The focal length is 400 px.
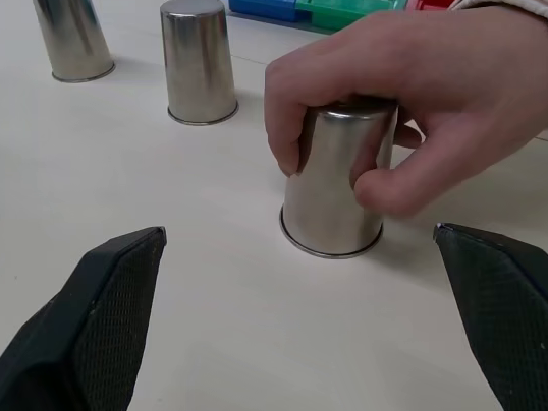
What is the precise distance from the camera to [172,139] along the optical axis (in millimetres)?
294

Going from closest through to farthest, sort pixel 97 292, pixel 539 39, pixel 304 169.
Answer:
pixel 97 292, pixel 539 39, pixel 304 169

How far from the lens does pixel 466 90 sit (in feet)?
0.512

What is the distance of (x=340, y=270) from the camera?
0.208m

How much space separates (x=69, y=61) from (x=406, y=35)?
0.311 metres

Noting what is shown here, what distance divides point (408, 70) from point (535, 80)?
47 millimetres

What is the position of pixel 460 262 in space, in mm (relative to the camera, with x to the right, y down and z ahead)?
(43, 13, 94)

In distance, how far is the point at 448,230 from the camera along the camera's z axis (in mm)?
101

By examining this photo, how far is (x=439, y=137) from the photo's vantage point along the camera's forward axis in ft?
0.548

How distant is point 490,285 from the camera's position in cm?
8.1

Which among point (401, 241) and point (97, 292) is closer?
point (97, 292)

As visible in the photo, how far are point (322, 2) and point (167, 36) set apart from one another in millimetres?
224

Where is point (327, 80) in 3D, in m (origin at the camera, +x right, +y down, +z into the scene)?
(0.022, -0.052, 0.167)

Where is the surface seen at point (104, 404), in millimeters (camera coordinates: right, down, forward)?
(-28, 33, 65)

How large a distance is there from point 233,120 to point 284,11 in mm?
227

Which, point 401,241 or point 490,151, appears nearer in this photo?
point 490,151

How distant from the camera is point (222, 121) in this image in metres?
0.313

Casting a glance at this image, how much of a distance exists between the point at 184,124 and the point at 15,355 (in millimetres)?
269

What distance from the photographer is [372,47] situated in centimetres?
16.0

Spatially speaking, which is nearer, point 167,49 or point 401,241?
point 401,241

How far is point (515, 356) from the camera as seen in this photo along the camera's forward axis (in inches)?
2.85

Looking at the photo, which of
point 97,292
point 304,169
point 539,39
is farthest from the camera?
point 304,169
